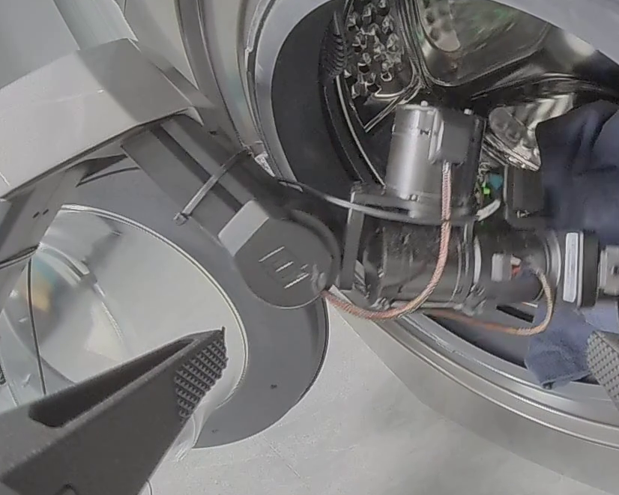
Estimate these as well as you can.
How far does the camera sit from the spot at pixel column 212, row 13? No need to be exact. Tell me briefly. It's about 8 inches away.
Which of these is closer to the viewer: the spot at pixel column 571, row 357 or the spot at pixel column 91, row 294? Tell me briefly. Going with the spot at pixel column 571, row 357.
Need depth of the spot at pixel column 345, row 226 from the camera. No need to be exact. Tell me briefly. Depth: 9 inches.
Estimate depth: the spot at pixel column 171, row 50. No need to be exact. Tell me briefly. That's 11 inches.
Of the two, the spot at pixel column 185, row 303 and the spot at pixel column 445, row 386, which one is farther back? Tell me briefly. The spot at pixel column 445, row 386 is further away.
How far does the spot at pixel column 171, row 50 sit from the spot at pixel column 91, row 294? No need to be exact. Tell me briefly. roughly 10 inches
